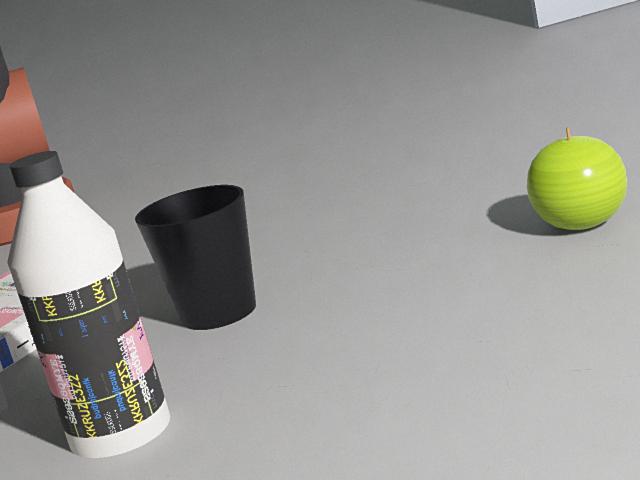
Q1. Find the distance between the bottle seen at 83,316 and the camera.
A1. About 73.5 cm.

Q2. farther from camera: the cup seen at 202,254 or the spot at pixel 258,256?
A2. The spot at pixel 258,256.

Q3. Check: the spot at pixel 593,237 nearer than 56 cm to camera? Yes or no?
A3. No.

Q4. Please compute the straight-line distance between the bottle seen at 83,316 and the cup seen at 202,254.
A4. About 17.5 cm.

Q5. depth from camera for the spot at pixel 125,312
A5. About 75.4 cm.

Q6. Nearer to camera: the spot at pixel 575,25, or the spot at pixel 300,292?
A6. The spot at pixel 300,292.

